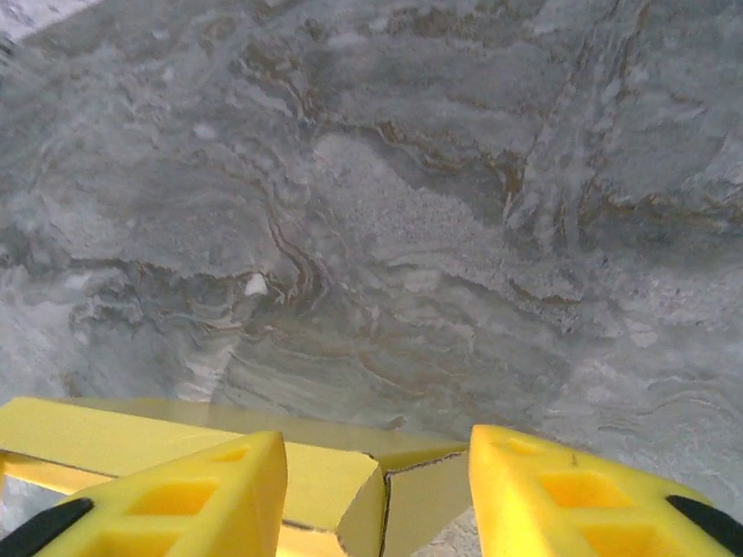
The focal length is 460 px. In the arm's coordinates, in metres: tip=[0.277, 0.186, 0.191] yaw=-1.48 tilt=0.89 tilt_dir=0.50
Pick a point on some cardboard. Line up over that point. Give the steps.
Cardboard: pixel (369, 492)
Spot straight below the gripper: (522, 445)
Error right in the image ≈ -0.020 m
Error up in the image ≈ -0.011 m
Image right, in the arm's axes = (cos(yaw), sin(yaw)) = (cos(-1.48), sin(-1.48)) = (0.091, -0.996)
Image up, in the arm's axes = (-sin(yaw), cos(yaw)) = (0.996, 0.091)
Move = error right · image right + error up · image up = -0.020 · (0.091, -0.996) + (-0.011) · (0.996, 0.091) = (-0.013, 0.019) m
New position = tip + move = (0.277, 0.186) + (-0.013, 0.019) = (0.264, 0.205) m
Distance to move = √((-0.013)² + 0.019²) = 0.023 m
Lined up before the move (within 0.02 m)? 0.023 ≥ 0.02, so no
